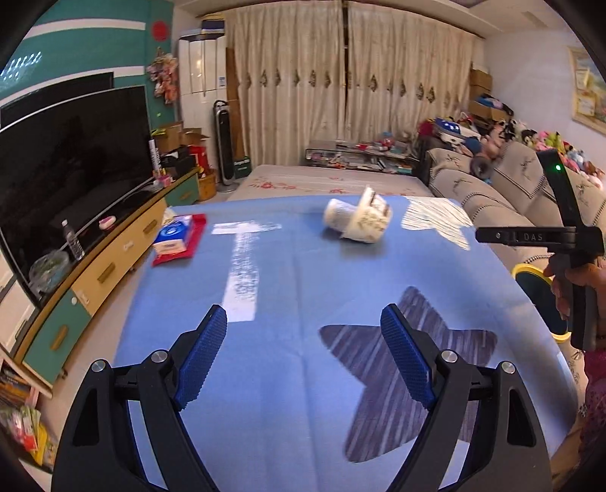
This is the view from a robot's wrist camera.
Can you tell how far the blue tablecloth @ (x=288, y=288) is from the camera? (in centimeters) Looks like 27.4 cm.
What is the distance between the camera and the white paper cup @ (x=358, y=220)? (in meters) The white paper cup @ (x=358, y=220) sits about 0.304 m away.
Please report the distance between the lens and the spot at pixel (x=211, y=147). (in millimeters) Looks like 2141 mm.
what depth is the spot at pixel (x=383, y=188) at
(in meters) It's roughly 1.910 m from the lens.
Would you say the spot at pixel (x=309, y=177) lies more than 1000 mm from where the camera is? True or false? true
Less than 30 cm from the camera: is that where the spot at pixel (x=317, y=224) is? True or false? false
